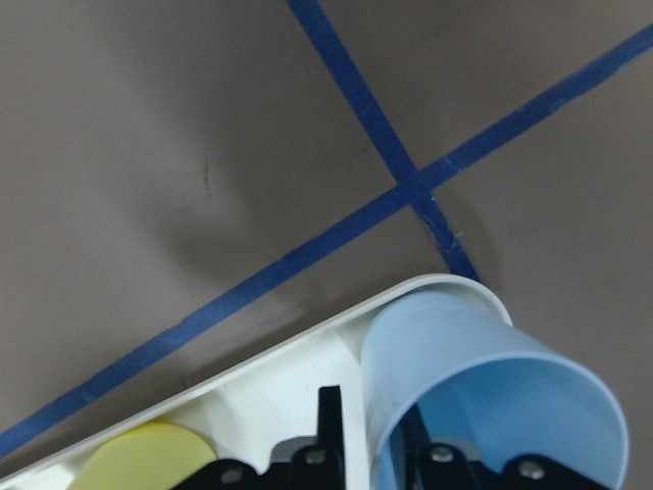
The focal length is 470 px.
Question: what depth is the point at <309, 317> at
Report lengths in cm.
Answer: 20.9 cm from the camera.

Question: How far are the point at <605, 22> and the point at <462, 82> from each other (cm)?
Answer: Straight line: 6.3 cm.

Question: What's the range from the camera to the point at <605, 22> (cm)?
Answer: Close to 19.2 cm.

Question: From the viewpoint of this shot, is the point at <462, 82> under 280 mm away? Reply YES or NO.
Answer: YES

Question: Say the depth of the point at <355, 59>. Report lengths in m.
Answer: 0.185 m.

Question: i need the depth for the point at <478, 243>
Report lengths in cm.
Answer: Close to 20.9 cm.

